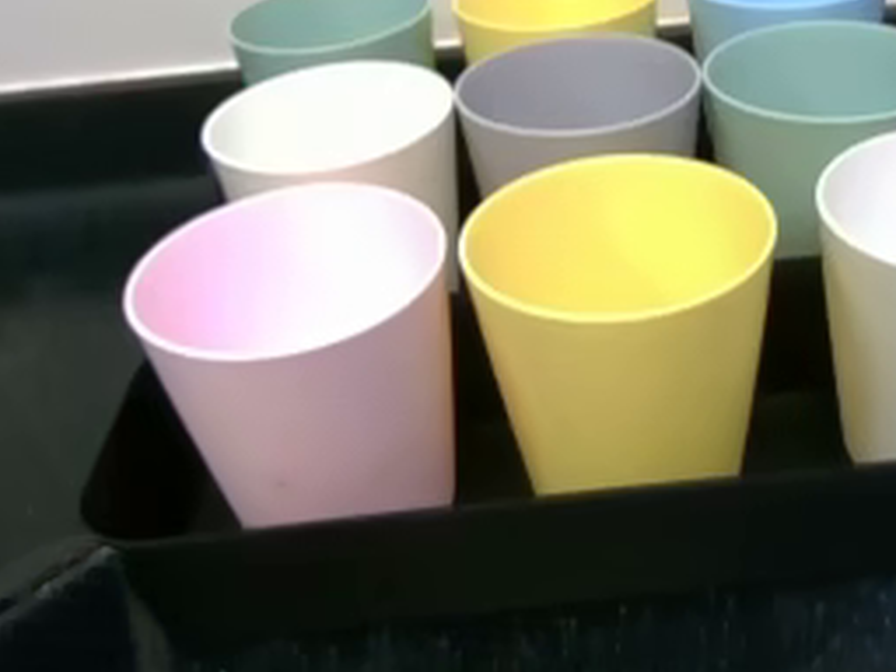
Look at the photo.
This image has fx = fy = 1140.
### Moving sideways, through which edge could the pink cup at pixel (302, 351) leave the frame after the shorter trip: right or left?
left

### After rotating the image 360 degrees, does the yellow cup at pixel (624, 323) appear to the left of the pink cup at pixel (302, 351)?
no

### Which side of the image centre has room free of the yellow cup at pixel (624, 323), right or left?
left

